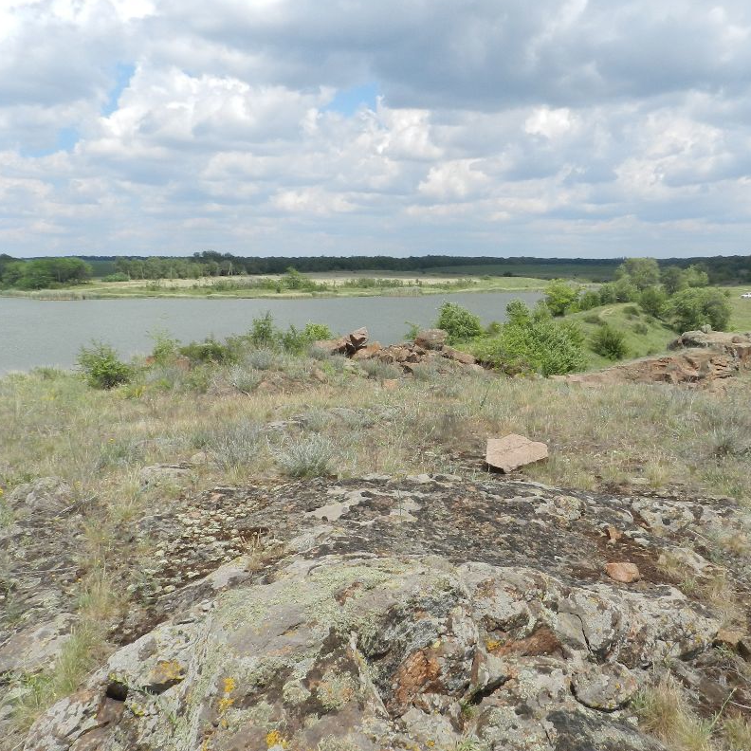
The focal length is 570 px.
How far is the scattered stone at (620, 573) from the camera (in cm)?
460.7
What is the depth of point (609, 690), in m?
3.320
